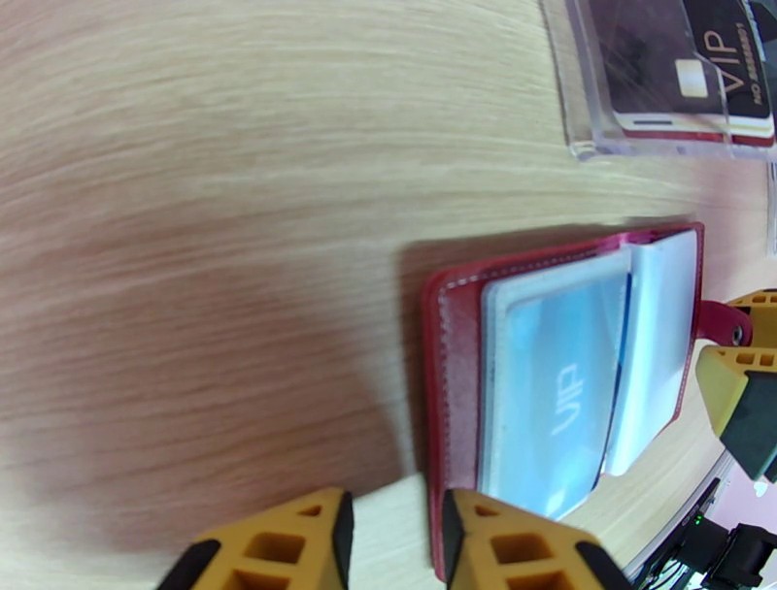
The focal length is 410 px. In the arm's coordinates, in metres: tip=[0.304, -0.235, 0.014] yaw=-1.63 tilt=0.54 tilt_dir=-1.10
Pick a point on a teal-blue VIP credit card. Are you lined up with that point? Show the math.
Teal-blue VIP credit card: at (554, 326)
Spot straight below the gripper: (386, 485)
Offset right in the image ≈ 0.039 m
Offset up in the image ≈ 0.040 m
Image right, in the arm's axes = (cos(yaw), sin(yaw)) = (cos(-1.63), sin(-1.63)) = (-0.059, -0.998)
Image up, in the arm's axes = (-sin(yaw), cos(yaw)) = (0.998, -0.059)
Move = offset right × image right + offset up × image up = 0.039 × (-0.059, -0.998) + 0.040 × (0.998, -0.059) = (0.038, -0.041) m
New position = tip + move = (0.304, -0.235) + (0.038, -0.041) = (0.342, -0.276) m
Distance to move = √(0.038² + (-0.041)²) = 0.056 m
Lined up (within 0.02 m)? 0.056 ≥ 0.02, so no
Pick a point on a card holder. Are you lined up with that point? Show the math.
Card holder: at (455, 289)
Spot straight below the gripper: (386, 485)
Offset right in the image ≈ 0.011 m
Offset up in the image ≈ 0.051 m
Image right, in the arm's axes = (cos(yaw), sin(yaw)) = (cos(-1.63), sin(-1.63)) = (-0.059, -0.998)
Image up, in the arm's axes = (-sin(yaw), cos(yaw)) = (0.998, -0.059)
Move = offset right × image right + offset up × image up = 0.011 × (-0.059, -0.998) + 0.051 × (0.998, -0.059) = (0.050, -0.014) m
New position = tip + move = (0.304, -0.235) + (0.050, -0.014) = (0.354, -0.249) m
Distance to move = √(0.050² + (-0.014)²) = 0.052 m
Lined up (within 0.02 m)? 0.052 ≥ 0.02, so no
